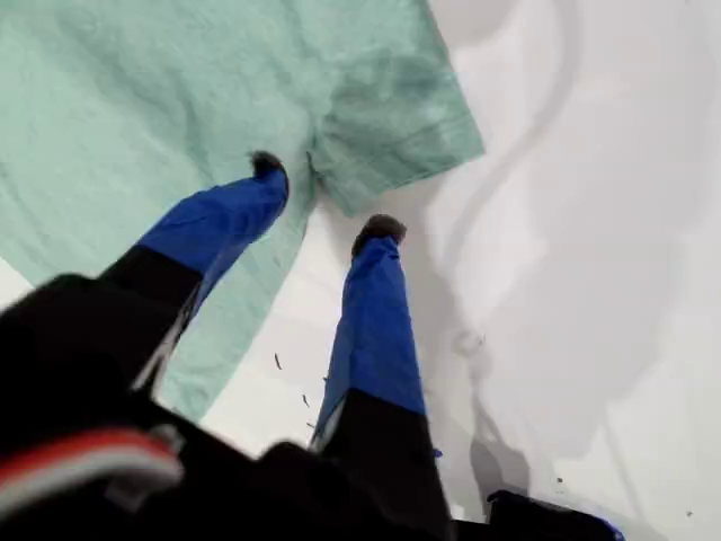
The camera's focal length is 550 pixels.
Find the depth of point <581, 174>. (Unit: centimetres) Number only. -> 25
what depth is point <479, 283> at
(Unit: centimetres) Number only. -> 28
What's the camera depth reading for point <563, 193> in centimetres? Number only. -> 25
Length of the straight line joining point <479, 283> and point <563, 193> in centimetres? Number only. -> 6
